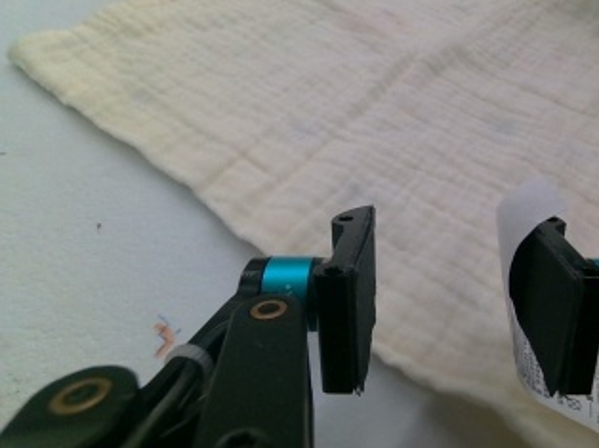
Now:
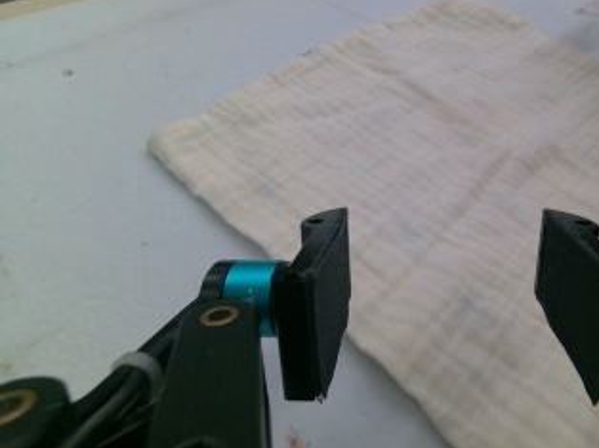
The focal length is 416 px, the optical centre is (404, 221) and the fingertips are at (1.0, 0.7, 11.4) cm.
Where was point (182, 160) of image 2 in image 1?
[49, 69]
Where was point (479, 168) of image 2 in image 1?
[382, 71]
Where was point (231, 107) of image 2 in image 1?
[112, 18]
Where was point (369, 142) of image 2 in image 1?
[266, 50]
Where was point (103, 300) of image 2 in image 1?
out of view
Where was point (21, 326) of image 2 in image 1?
out of view
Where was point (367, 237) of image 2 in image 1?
[255, 136]
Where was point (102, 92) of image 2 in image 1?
out of view
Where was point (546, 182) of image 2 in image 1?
[451, 82]
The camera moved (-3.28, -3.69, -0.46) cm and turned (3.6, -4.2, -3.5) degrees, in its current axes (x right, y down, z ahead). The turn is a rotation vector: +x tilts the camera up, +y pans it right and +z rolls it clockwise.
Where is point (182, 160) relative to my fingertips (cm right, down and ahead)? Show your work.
Same point in image 1: (49, 69)
Lens distortion: small
Without the rotation = (49, 69) rotated by (-3.6, 4.2, 3.5) degrees = (114, 87)
Parallax in y = 87 - 160 = -73 px
Pixels from centre = 87 - 221 = -134 px
Depth = (focal length * move down - pixels from centre * move ahead) / parallax = (416 * (-3.69) - (-134) * (-0.46)) / (-73) = (-1535.04 - 61.64) / (-73) = -1596.68 / (-73) = 21.9 cm
Right of the camera = (x - centre x) * depth / focal length = (182 - 404) * 21.9 / 416 = -11.7 cm
Down from the camera = (y - centre y) * depth / focal length = (160 - 221) * 21.9 / 416 = -3.2 cm
From the fingertips = (right, down, depth) - fingertips = (-11.7, -3.2, 21.9) - (1.0, 0.7, 11.4) = (-12.7, -3.9, 10.5) cm
Would closing now pinch that exact spot? no
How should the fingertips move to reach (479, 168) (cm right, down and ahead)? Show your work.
Same point in image 1: (382, 71)
Lens distortion: small
Without the rotation = (382, 71) rotated by (-3.6, 4.2, 3.5) degrees = (421, 100)
Parallax in y = 100 - 168 = -68 px
Pixels from centre = 100 - 221 = -121 px
Depth = (focal length * move down - pixels from centre * move ahead) / parallax = (416 * (-3.69) - (-121) * (-0.46)) / (-68) = (-1535.04 - 55.66) / (-68) = -1590.7 / (-68) = 23.4 cm
Right of the camera = (x - centre x) * depth / focal length = (479 - 404) * 23.4 / 416 = 4.2 cm
Down from the camera = (y - centre y) * depth / focal length = (168 - 221) * 23.4 / 416 = -3.0 cm
From the fingertips = (right, down, depth) - fingertips = (4.2, -3.0, 23.4) - (1.0, 0.7, 11.4) = (3.2, -3.7, 12.0) cm
Would closing now pinch that exact spot? no
